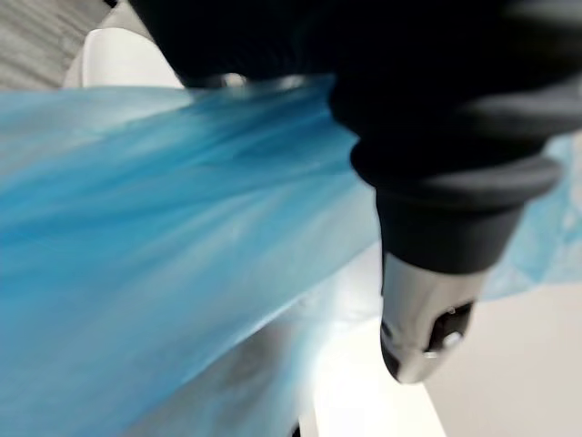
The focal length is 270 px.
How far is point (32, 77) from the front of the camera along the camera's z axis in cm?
78.6

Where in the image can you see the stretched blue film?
[164,237]

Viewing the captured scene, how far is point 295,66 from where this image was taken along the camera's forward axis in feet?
0.285

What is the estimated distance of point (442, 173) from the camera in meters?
0.080

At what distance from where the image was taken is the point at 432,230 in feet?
0.331

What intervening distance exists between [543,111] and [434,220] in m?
0.042

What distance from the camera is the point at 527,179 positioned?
8.2 centimetres

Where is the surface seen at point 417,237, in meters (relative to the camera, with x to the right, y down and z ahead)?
(0.045, 0.004, 0.106)

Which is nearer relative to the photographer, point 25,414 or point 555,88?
point 555,88

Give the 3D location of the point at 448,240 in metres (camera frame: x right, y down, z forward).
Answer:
(0.054, 0.006, 0.101)

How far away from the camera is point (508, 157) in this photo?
0.261 ft

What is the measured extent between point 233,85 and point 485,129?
0.301ft

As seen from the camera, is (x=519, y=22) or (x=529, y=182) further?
(x=529, y=182)

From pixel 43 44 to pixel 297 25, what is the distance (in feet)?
4.092

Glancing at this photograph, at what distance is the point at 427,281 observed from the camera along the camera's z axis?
116mm

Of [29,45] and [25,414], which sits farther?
[29,45]

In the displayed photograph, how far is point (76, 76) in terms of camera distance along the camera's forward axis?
0.513 metres

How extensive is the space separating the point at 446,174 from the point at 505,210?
31 millimetres
